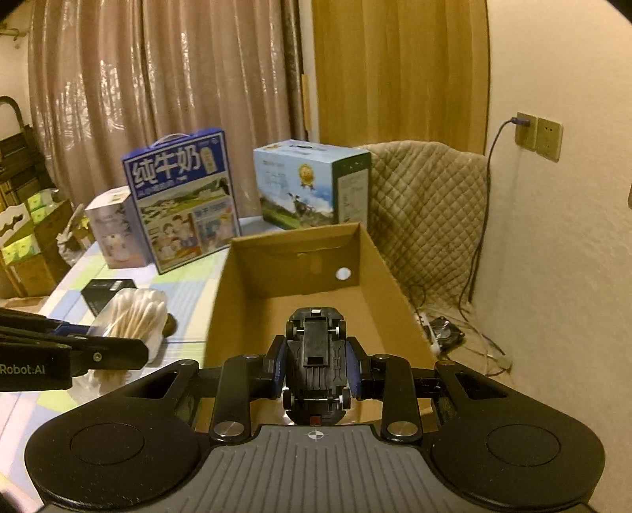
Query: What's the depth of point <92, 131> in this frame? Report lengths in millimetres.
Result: 1263 millimetres.
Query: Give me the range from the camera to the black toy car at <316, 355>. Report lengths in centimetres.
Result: 12.9 centimetres.
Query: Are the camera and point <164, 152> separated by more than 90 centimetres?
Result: No.
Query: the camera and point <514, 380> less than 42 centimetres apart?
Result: No.
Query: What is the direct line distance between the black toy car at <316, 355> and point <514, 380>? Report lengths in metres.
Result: 0.833 metres.
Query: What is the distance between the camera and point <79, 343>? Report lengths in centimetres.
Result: 10.4 centimetres.
